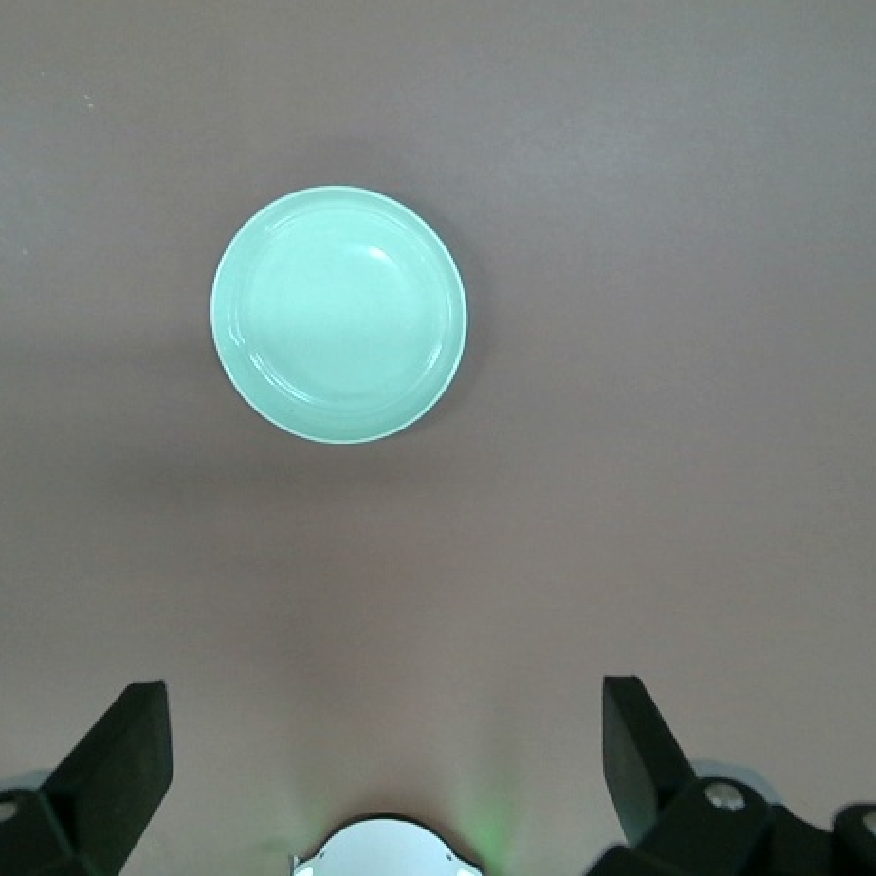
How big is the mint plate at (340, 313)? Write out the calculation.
Actual span ≈ 19.9 cm
Edges: (339, 186), (339, 444)
Apparent span = 444 - 186 = 258 px
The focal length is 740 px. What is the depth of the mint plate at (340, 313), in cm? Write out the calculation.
Depth = focal length * actual span / apparent span = 740 * 19.9 / 258 = 57.1 cm
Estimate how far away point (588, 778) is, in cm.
69.0
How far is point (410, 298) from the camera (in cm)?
57.9
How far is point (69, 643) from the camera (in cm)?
67.3
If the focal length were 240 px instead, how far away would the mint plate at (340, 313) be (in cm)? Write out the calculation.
Depth = focal length * actual span / apparent span = 240 * 19.9 / 258 = 18.5 cm
